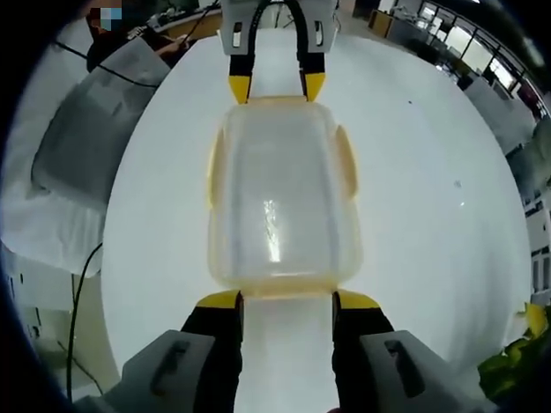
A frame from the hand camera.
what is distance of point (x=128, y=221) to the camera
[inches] 8.0 inches
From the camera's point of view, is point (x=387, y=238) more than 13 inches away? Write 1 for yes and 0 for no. 0
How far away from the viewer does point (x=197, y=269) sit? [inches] 7.2 inches
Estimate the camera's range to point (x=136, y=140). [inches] 10.2 inches
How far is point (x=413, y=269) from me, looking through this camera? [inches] 6.8 inches
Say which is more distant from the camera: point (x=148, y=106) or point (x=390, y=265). point (x=148, y=106)
